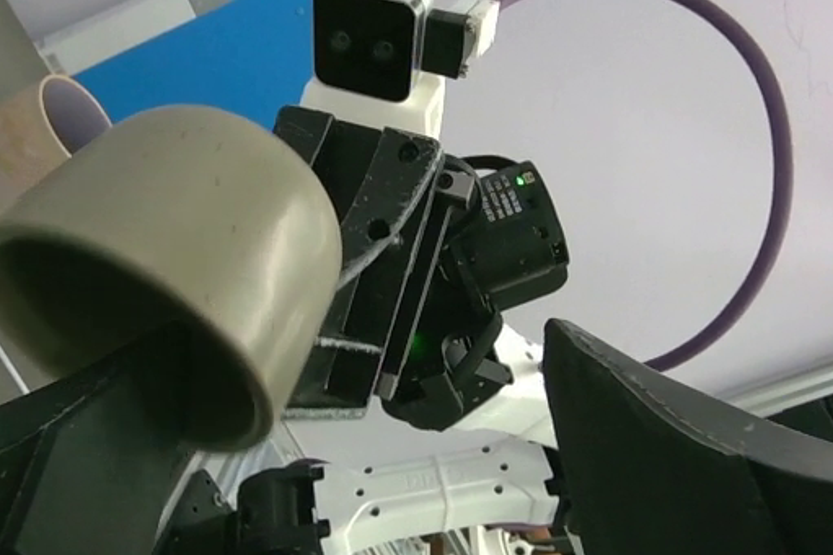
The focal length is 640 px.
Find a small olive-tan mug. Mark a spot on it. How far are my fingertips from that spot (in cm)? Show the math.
Where the fingertips would meet: at (364, 334), depth ≈ 14.9 cm
Small olive-tan mug: at (186, 222), depth ≈ 10.5 cm
Forward = object depth - fingertip depth = 10.5 - 14.9 = -4.4 cm
Right of the fingertips ≈ -3.0 cm
Down from the fingertips ≈ -2.4 cm
Straight-line distance = √(forward² + right² + down²) = √((-4.4)² + (-3.0)² + (-2.4)²) = 5.8 cm
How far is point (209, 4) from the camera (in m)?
0.680
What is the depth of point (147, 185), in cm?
10.8
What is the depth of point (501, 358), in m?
0.384
